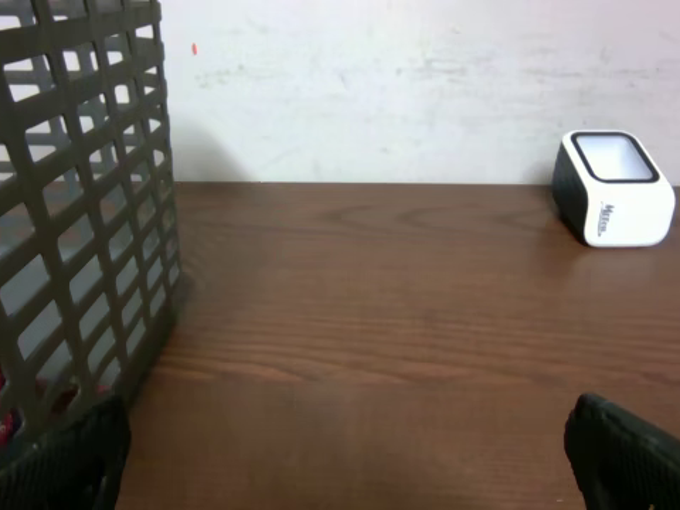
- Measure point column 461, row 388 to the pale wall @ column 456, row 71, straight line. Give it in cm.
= 38.1
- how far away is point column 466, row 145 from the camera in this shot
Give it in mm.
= 580
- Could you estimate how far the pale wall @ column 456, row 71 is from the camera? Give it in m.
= 0.534
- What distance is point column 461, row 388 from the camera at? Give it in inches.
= 12.3
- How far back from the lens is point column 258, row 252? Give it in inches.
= 18.2
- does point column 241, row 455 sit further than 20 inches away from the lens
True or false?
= false
